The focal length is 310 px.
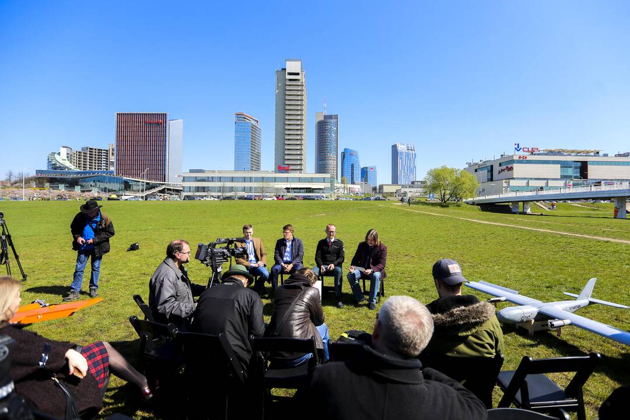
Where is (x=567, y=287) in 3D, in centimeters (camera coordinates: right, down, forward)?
(645, 198, 801)

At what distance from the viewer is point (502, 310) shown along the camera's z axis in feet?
17.5

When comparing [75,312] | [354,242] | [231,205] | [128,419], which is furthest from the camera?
[231,205]

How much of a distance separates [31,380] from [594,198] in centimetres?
5417

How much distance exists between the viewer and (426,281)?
8.82 meters

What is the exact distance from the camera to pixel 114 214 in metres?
32.2

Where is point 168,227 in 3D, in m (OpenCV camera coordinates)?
(-10.81, 1.32, 23.25)

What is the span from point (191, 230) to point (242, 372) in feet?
67.7

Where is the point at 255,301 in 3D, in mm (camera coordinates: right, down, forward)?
(-660, 1015, 3471)

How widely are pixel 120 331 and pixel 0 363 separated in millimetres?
5359

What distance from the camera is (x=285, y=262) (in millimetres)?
7852

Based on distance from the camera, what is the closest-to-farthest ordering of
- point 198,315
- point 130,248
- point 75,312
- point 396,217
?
point 198,315 → point 75,312 → point 130,248 → point 396,217

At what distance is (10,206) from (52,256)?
37641mm

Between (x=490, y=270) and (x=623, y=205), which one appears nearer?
(x=490, y=270)

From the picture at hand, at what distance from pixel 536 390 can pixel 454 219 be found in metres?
27.5

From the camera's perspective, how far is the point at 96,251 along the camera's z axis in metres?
7.06

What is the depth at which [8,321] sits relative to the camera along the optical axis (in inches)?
86.4

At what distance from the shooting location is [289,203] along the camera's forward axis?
48.3 m

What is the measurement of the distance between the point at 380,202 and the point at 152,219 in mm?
45577

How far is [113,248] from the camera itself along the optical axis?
1470cm

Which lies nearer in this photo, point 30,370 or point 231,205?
point 30,370

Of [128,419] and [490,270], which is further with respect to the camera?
[490,270]

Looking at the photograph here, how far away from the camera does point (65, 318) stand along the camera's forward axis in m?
5.97
